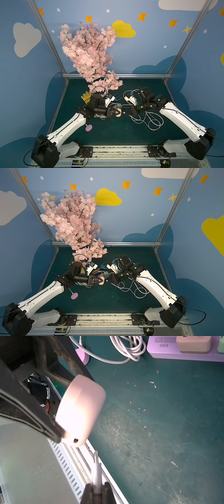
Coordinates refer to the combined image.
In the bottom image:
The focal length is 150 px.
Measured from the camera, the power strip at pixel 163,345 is 0.27 m away.
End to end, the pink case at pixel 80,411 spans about 0.05 m.
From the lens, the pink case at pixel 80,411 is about 0.10 m away.
